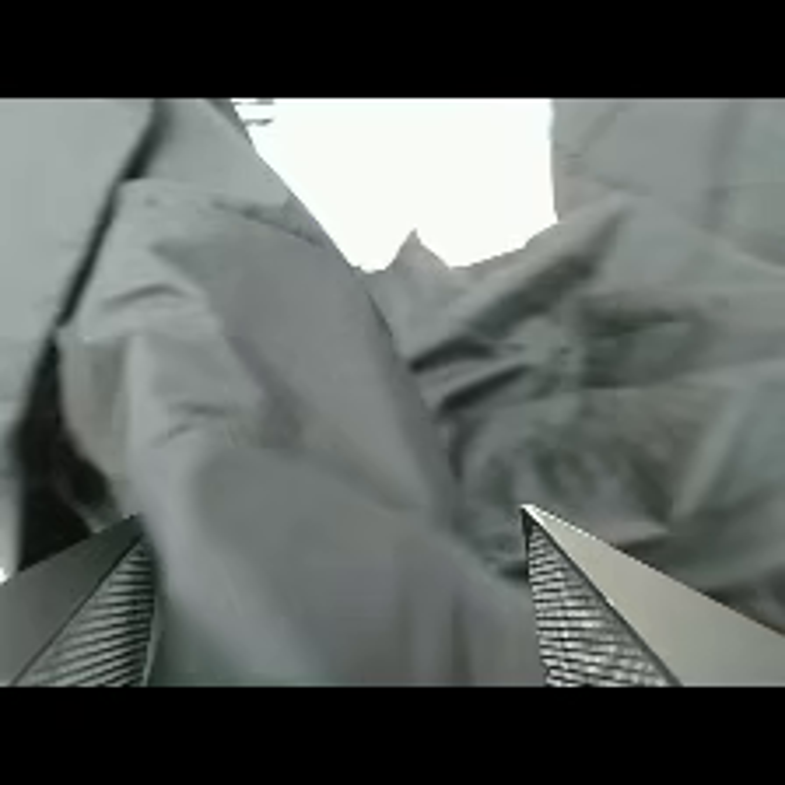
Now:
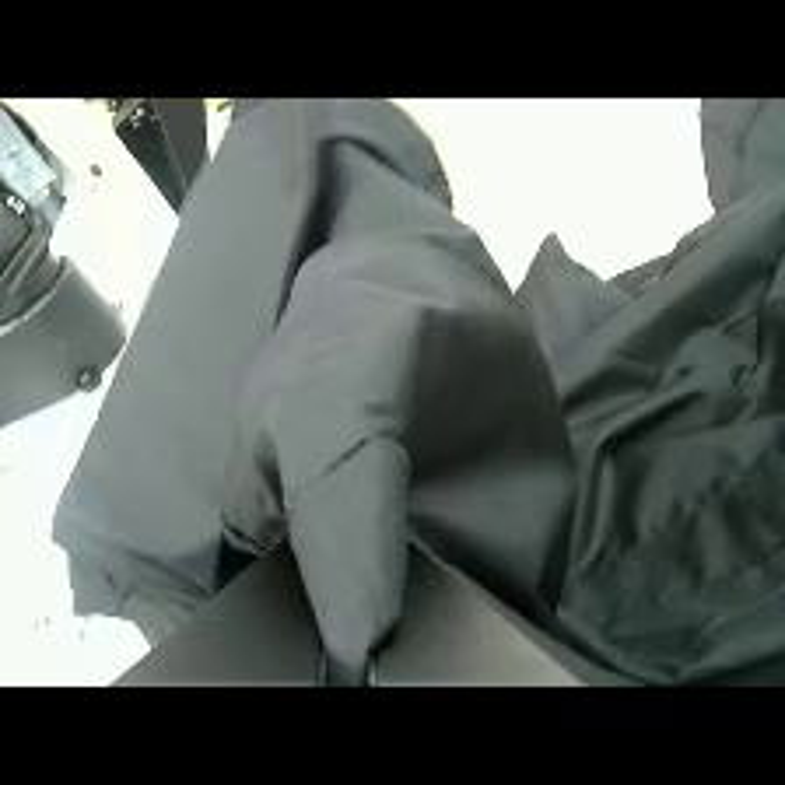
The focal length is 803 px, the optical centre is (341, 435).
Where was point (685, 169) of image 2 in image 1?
[528, 177]
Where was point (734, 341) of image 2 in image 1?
[559, 327]
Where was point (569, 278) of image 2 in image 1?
[428, 258]
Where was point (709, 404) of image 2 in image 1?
[535, 377]
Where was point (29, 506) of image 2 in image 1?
out of view
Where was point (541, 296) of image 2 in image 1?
[403, 271]
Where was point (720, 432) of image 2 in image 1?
[541, 400]
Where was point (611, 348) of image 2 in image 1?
[460, 322]
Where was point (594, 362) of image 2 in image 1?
[445, 332]
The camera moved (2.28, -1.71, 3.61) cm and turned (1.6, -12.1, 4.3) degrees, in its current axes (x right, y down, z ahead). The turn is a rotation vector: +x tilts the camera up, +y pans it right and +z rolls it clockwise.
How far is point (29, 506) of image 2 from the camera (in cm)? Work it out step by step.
In image 1: out of view, so can't triangulate
Depth ≈ 58.1 cm
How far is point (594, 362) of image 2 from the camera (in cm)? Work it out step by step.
In image 1: (445, 332)
Lens distortion: small
Corrected for the turn = (445, 332) rotated by (-1.6, 12.1, -4.3) degrees = (616, 336)
Disparity in y = 336 - 362 = -26 px
Pixels from centre = 336 - 435 = -99 px
Depth = (focal length · move down - pixels from centre · move ahead) / disparity = (803 · (-1.71) - (-99) · 3.61) / (-26) = (-1373.13 - (-357.39)) / (-26) = -1015.74 / (-26) = 39.1 cm
